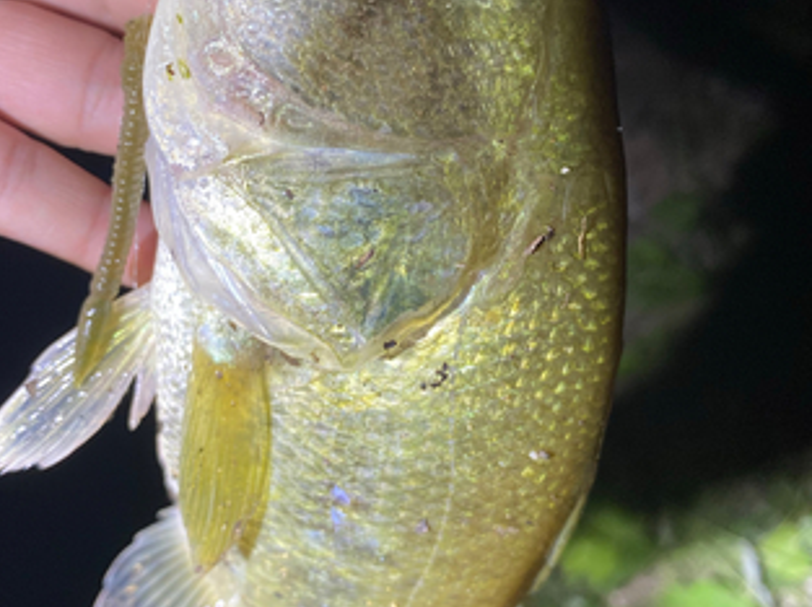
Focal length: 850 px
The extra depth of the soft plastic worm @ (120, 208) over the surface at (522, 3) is 4 centimetres.
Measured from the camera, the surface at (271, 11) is 15 centimetres away.
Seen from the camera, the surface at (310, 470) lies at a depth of 19 centimetres.
